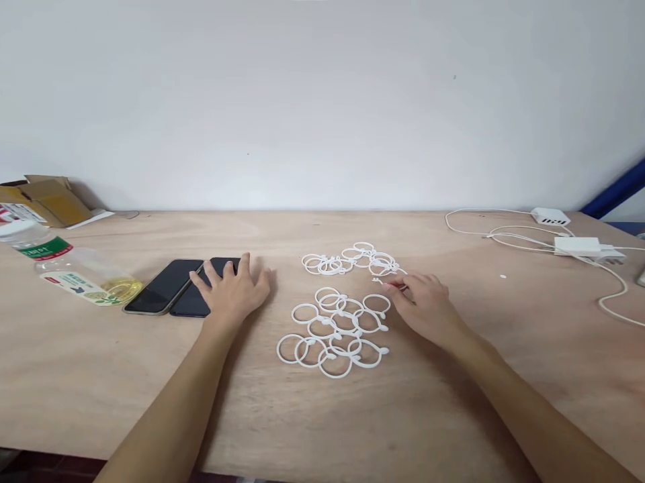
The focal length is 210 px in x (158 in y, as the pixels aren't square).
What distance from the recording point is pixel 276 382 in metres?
0.255

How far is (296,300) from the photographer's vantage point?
35.3cm

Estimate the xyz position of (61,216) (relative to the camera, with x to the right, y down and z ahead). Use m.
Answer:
(-0.756, -0.096, 0.552)

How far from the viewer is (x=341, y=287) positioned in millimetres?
376

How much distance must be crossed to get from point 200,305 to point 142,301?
0.513 feet

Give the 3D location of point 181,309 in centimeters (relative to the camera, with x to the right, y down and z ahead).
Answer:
(-23.4, 15.0, 33.2)

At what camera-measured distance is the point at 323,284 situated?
1.254 feet

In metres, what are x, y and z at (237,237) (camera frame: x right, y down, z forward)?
(-0.220, -0.015, 0.518)

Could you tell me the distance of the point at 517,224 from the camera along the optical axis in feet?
1.845

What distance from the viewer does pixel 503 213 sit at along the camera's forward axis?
60.9 cm

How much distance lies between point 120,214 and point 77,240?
173 millimetres

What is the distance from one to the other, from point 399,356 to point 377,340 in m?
0.034

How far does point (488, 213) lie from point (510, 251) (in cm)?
20.1

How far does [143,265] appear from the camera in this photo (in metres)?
0.419

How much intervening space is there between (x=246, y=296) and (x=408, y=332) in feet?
0.805

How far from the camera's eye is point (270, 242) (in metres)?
0.501

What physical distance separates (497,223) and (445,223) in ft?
0.409

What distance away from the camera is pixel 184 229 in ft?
1.821
